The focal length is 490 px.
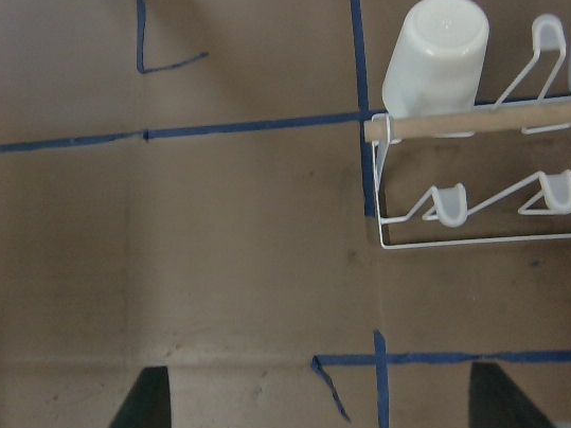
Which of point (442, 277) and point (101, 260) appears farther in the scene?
point (101, 260)

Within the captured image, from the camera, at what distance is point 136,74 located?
1.779ft

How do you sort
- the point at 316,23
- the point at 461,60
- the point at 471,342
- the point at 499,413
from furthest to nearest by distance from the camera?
the point at 316,23, the point at 471,342, the point at 461,60, the point at 499,413

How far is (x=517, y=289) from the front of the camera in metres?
0.451

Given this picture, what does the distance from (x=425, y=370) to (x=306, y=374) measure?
0.357ft

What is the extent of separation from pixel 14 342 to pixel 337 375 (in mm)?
339

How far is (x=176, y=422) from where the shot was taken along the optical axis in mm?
483

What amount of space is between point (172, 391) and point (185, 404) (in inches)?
0.72

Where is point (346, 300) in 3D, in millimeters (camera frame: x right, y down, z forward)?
(58, 82, 473)

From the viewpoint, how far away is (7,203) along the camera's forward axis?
1.785 ft

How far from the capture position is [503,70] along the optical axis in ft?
1.573

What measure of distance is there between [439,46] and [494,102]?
179mm

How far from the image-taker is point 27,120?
1.823 feet

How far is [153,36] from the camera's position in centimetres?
54.5

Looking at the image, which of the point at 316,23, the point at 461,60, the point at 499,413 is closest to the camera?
the point at 499,413

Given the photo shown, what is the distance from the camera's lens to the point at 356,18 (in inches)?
20.12

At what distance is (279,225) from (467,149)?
0.645 feet

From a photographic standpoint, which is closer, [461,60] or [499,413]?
[499,413]

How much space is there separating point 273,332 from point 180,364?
0.099 meters

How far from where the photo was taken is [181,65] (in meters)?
0.535

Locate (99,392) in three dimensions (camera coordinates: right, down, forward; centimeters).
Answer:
(-18.7, 17.9, 49.8)

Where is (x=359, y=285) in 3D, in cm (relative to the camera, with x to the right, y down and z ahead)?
(7.1, 6.8, 47.3)

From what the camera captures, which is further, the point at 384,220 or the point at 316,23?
the point at 316,23
